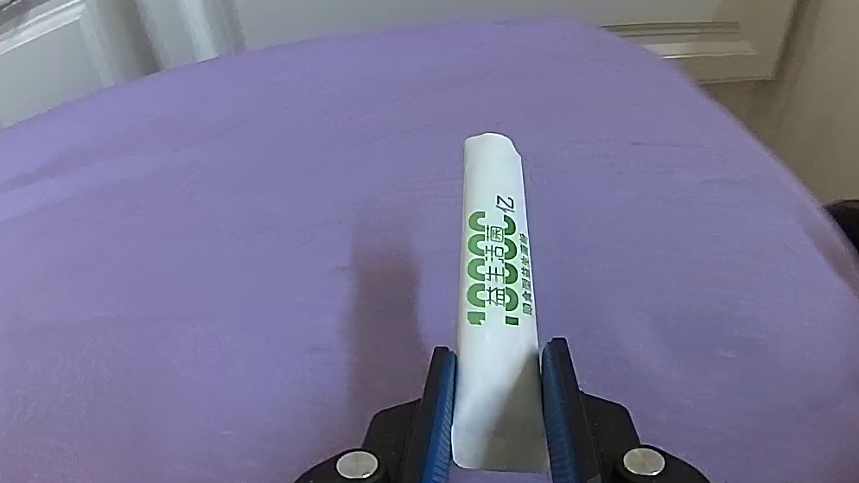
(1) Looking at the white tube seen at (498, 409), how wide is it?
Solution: ~0.018 m
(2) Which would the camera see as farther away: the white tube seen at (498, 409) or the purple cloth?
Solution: the purple cloth
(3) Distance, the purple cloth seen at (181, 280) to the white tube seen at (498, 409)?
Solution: ~0.147 m
